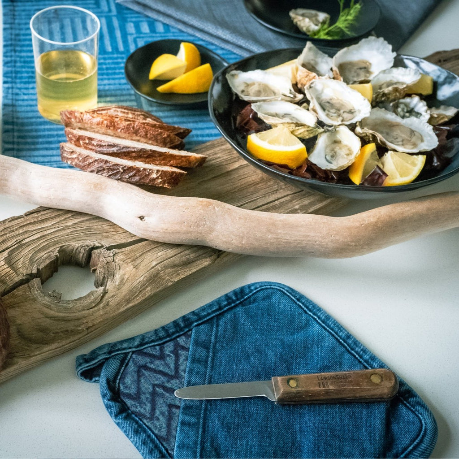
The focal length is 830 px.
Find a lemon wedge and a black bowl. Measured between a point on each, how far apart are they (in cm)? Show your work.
Lemon wedge: at (277, 147), depth ≈ 72.6 cm
Black bowl: at (150, 86), depth ≈ 85.9 cm
Offset across the image ≈ 14.5 cm
Depth offset = 85.9 - 72.6 = 13.3 cm
Distance = √(offset across the image² + depth offset²) = √(14.5² + 13.3²) = 19.7 cm
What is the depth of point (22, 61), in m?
0.89
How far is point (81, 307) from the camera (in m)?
0.66
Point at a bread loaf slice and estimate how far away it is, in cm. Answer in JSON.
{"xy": [132, 149], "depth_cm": 73.4}
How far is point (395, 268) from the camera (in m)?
0.74
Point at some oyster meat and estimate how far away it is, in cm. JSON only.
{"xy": [397, 132], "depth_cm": 77.0}
